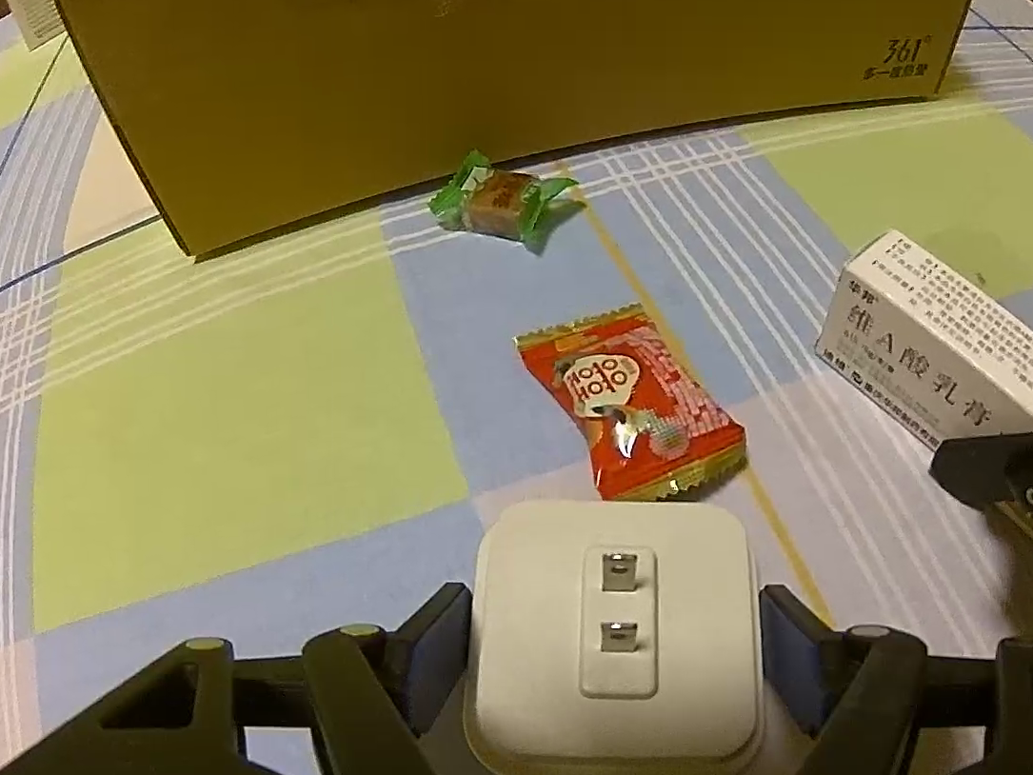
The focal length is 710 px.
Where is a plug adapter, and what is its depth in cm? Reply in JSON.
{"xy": [615, 641], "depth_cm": 13.2}
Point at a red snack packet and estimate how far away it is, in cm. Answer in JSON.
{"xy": [632, 417], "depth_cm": 18.1}
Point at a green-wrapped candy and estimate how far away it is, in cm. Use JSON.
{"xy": [499, 198], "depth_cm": 23.0}
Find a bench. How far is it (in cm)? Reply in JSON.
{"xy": [237, 384], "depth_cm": 20.5}
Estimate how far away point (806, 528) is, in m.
0.184
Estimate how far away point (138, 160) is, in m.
0.186
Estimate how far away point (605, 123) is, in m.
0.253
